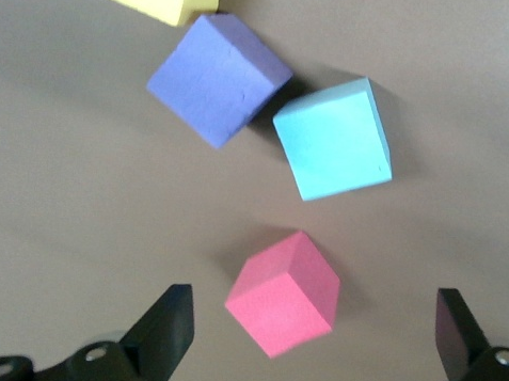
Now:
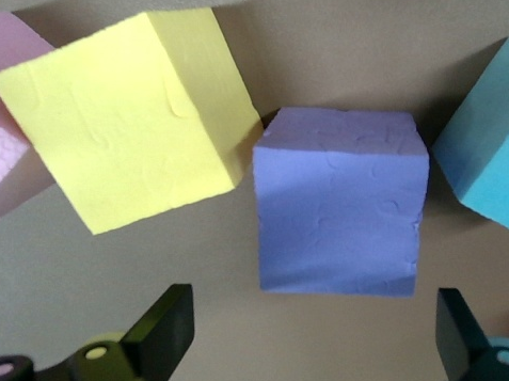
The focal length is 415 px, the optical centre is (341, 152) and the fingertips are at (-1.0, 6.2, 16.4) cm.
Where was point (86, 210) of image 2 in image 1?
out of view
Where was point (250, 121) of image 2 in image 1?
[210, 5]
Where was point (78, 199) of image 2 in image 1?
out of view
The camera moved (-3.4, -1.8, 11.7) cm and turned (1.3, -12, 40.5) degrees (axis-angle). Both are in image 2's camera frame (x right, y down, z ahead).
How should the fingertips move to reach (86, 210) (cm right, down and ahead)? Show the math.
In image 1: out of view, so can't triangulate
Estimated depth ~ 14.9 cm
Right of the camera = (x - centre x) * depth / focal length = (86 - 341) * 14.9 / 415 = -9.2 cm
Down from the camera = (y - centre y) * depth / focal length = (210 - 152) * 14.9 / 415 = 2.1 cm
From the fingertips = (right, down, depth) - fingertips = (-9.2, 2.1, 14.9) - (-1.0, 6.2, 16.4) = (-8.2, -4.1, -1.5) cm
Between the fingers? no
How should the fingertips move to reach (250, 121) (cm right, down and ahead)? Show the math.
In image 1: (210, 5)
Lens distortion: small, but the point shifts too little to triangulate reliably
Estimated depth ~ 18.2 cm
Right of the camera = (x - centre x) * depth / focal length = (250 - 341) * 18.2 / 415 = -4.0 cm
Down from the camera = (y - centre y) * depth / focal length = (121 - 152) * 18.2 / 415 = -1.4 cm
From the fingertips = (right, down, depth) - fingertips = (-4.0, -1.4, 18.2) - (-1.0, 6.2, 16.4) = (-3.0, -7.6, 1.8) cm
Between the fingers? no
